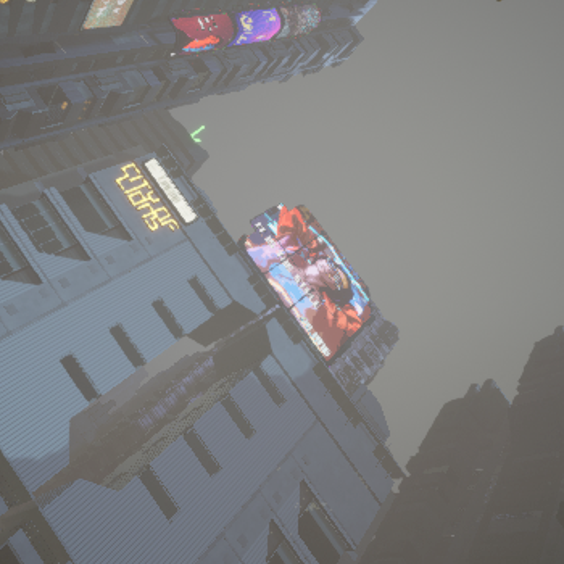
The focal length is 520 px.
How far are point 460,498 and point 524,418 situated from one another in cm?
1326

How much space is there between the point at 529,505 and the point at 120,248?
170 ft

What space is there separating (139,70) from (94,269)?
2657 cm

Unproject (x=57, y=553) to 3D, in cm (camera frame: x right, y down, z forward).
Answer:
(-1830, 2203, 3941)

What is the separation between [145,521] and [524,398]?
2153 inches

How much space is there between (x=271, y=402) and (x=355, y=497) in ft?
46.2

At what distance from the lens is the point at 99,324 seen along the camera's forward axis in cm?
4809

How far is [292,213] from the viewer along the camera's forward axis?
246ft

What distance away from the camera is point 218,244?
6327 centimetres

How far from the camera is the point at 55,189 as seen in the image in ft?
168

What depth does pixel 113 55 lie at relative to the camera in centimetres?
5525

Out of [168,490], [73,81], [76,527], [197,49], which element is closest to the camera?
[76,527]

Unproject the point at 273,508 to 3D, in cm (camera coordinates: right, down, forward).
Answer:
(-130, 2244, 5209)

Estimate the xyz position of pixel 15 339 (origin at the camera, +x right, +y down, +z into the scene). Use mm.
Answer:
(-23601, 5050, 42131)

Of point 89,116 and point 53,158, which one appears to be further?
point 53,158

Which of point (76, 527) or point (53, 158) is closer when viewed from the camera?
point (76, 527)

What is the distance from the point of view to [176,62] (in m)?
64.6

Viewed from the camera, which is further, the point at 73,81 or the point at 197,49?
the point at 197,49

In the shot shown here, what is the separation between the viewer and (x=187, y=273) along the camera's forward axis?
58.1 metres

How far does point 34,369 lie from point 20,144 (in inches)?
954

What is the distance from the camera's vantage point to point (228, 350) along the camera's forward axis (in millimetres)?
67609

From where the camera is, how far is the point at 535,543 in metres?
55.4

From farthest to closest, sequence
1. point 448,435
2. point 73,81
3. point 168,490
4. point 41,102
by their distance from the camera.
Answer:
point 448,435 > point 73,81 > point 41,102 > point 168,490
